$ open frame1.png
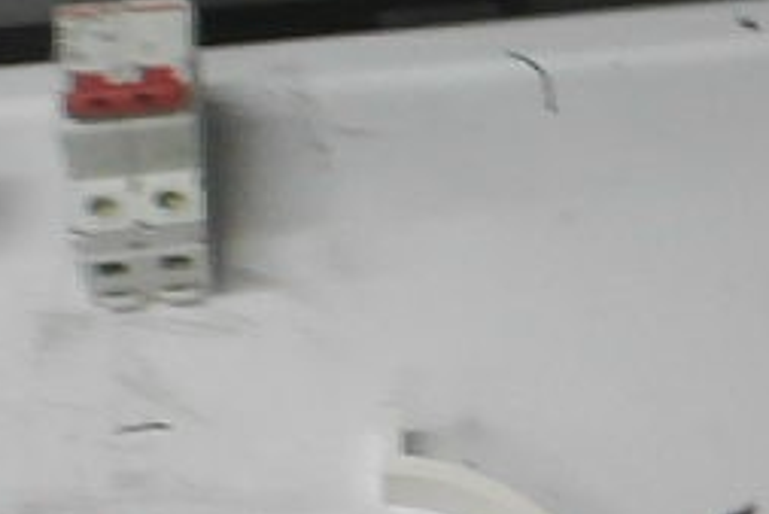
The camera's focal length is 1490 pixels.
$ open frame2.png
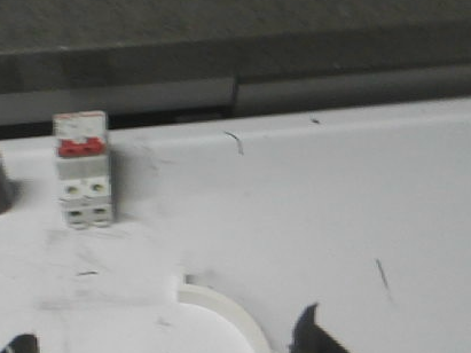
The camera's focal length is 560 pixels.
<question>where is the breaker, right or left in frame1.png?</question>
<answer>left</answer>
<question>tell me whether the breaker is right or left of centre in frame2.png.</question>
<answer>left</answer>
